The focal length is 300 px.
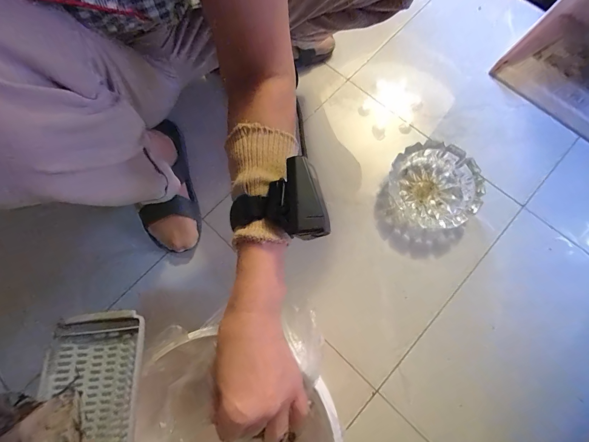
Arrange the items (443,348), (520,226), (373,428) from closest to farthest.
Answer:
(373,428)
(443,348)
(520,226)

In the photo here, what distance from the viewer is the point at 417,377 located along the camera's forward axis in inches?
18.48

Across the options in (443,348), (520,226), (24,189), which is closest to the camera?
(24,189)

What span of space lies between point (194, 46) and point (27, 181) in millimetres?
299

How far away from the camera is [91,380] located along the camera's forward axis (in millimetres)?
260

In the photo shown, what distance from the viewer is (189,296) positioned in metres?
0.510

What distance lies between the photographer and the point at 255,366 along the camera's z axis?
0.785ft

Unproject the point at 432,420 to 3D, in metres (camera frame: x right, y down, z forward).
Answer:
(0.206, 0.296, 0.445)

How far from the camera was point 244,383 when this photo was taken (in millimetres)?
235

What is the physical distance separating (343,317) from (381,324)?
0.204 feet

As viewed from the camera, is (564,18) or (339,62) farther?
(564,18)

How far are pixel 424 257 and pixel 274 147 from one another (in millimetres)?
356

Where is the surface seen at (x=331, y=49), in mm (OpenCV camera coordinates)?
(73, -339, 592)

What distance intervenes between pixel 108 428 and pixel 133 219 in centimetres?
33.5

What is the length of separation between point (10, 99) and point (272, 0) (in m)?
0.191

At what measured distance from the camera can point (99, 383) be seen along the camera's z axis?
0.852 feet

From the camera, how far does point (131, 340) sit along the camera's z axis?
26.9cm

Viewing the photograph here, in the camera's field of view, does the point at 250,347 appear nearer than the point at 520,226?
Yes

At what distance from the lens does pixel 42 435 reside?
0.697ft

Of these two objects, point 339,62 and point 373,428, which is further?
point 339,62

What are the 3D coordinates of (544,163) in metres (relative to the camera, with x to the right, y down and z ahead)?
(0.521, -0.121, 0.625)

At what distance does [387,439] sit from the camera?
430 millimetres

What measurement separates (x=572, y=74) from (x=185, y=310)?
35.11 inches
